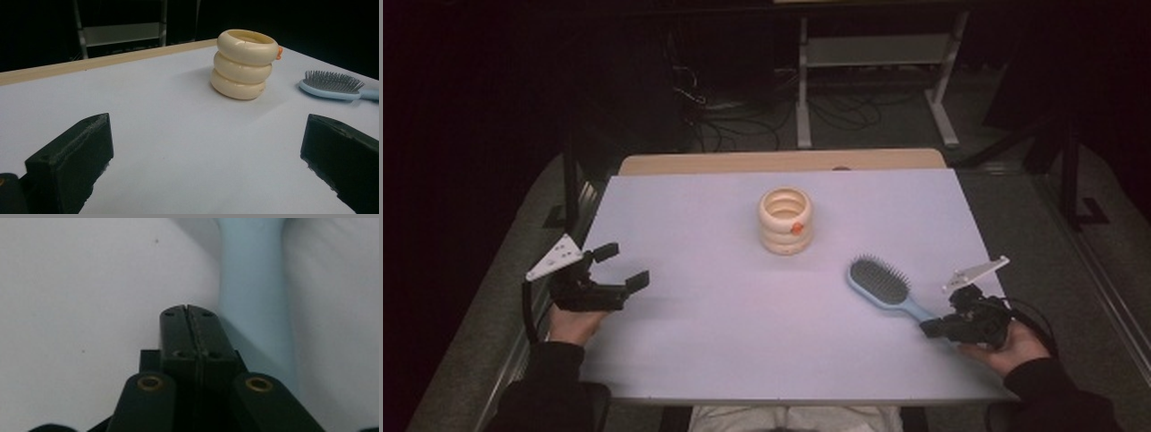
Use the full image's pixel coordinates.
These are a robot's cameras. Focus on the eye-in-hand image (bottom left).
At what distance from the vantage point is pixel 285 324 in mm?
111

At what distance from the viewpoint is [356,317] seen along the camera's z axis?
4.59 inches

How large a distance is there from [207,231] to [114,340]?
58 mm

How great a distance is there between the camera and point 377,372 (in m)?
0.112

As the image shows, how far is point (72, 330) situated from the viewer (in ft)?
0.421

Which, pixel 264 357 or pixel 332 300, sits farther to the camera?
pixel 332 300

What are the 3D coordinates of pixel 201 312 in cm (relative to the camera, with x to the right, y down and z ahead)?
(0.3, -0.4, 9.5)

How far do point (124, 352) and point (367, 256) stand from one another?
0.096 metres

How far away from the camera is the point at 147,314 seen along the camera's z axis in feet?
0.413

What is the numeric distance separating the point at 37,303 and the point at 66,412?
0.158ft

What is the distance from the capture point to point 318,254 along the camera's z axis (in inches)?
4.82

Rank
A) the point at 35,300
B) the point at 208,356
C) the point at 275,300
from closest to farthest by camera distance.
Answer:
1. the point at 208,356
2. the point at 275,300
3. the point at 35,300

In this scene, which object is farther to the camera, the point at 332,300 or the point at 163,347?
the point at 332,300

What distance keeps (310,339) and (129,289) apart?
0.071m

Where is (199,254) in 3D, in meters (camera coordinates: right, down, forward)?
(0.004, -0.029, 0.128)

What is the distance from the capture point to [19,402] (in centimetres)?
12.5

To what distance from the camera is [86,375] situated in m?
0.124

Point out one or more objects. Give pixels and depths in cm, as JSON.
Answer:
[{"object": "hairbrush", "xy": [252, 264], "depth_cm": 11.2}]
